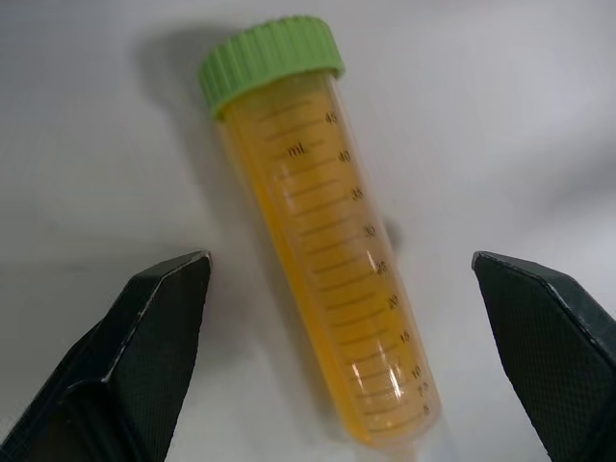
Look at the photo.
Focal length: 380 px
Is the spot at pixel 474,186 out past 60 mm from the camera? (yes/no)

yes

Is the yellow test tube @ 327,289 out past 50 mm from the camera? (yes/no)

yes

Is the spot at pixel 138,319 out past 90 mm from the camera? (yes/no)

no

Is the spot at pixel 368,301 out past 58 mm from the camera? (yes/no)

yes

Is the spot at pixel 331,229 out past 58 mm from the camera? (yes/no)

yes

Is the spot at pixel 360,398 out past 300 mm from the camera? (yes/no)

no

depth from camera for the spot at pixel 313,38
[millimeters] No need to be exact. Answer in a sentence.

The scene depth at the spot at pixel 313,38 is 97 mm.

